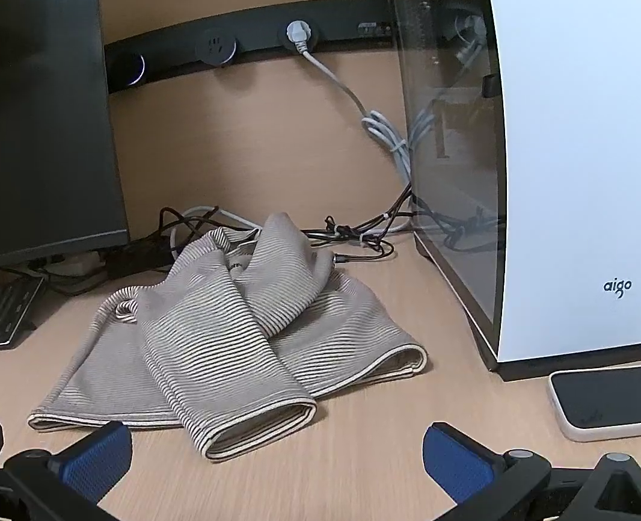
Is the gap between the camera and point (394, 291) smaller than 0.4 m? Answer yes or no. no
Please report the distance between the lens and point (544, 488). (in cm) Maybe 7.6 cm.
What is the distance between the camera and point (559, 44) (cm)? 24.5 cm, roughly.
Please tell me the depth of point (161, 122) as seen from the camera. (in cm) Roughly 67.7 cm from the viewpoint.
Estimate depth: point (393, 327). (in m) Estimated at 0.404 m.
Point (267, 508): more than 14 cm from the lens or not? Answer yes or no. yes
